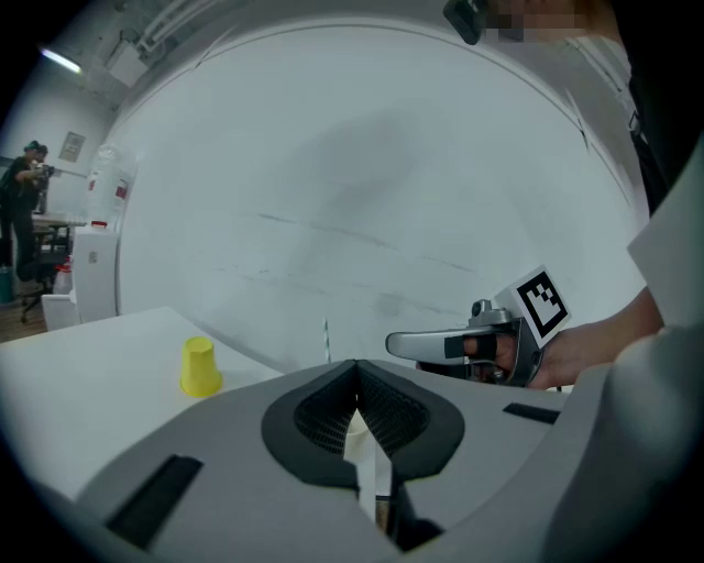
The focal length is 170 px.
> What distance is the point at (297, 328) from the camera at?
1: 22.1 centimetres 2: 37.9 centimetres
2
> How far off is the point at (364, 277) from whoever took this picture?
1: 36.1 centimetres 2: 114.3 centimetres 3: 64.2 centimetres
1
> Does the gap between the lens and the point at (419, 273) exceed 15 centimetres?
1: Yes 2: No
1
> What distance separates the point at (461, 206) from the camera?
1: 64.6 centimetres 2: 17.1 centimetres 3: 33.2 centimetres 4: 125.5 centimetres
3
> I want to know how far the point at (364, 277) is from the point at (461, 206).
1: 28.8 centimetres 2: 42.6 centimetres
1
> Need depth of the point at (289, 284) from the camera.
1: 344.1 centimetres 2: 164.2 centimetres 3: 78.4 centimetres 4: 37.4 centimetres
4
